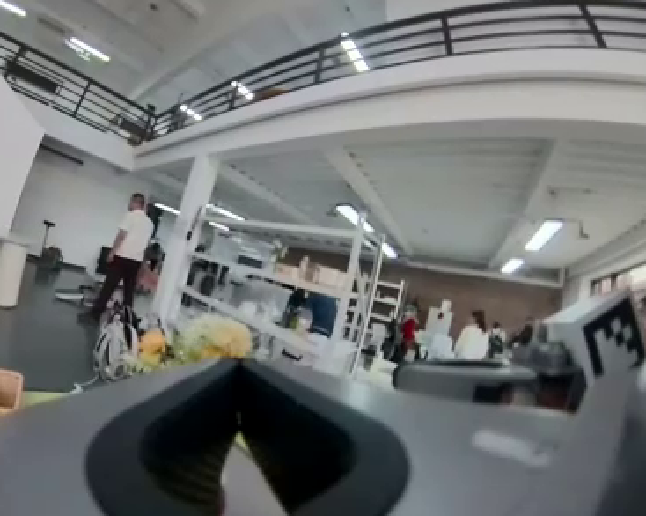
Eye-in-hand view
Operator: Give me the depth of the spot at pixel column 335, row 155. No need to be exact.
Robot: Its depth is about 3.0 m.
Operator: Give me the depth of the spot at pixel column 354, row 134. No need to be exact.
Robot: Its depth is about 2.3 m.
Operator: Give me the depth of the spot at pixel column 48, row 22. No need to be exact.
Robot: Its depth is about 2.2 m.
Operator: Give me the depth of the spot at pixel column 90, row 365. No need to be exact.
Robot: Its depth is about 1.6 m.
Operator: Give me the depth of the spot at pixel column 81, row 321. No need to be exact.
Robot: Its depth is about 2.3 m.
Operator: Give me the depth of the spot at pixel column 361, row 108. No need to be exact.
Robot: Its depth is about 2.2 m.
